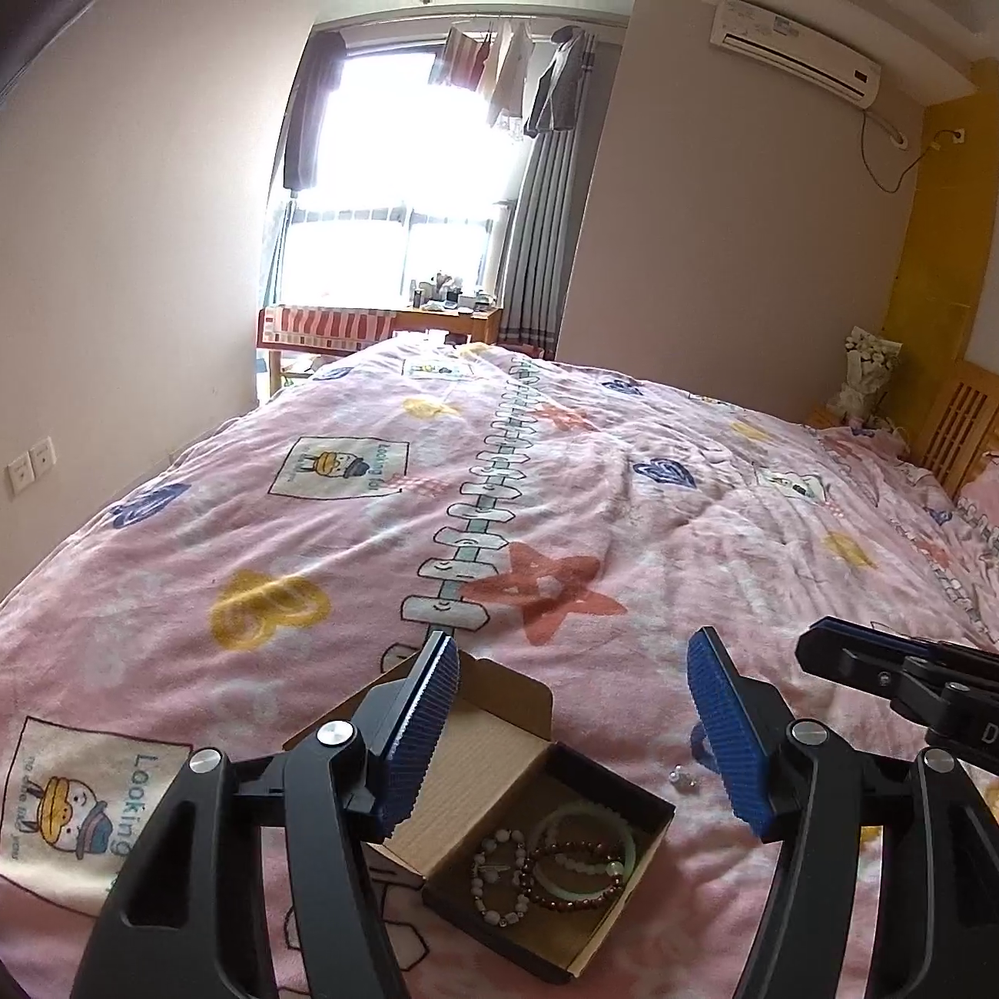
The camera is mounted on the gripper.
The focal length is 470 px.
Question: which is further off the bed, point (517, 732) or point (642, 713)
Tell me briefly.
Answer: It's point (517, 732).

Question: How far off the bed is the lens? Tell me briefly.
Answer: The camera is at 12.6 inches.

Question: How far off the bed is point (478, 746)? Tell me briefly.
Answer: It's 0.7 inches up.

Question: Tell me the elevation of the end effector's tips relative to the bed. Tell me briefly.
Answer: The drop is 8.8 inches.

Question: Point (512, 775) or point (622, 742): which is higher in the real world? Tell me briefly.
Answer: Point (512, 775) is higher.

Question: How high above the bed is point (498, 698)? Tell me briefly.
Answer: It's 0.9 inches up.

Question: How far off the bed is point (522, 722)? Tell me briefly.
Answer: Its height is 0.9 inches.

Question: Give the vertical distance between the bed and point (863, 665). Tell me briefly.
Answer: It's 9.1 inches up.

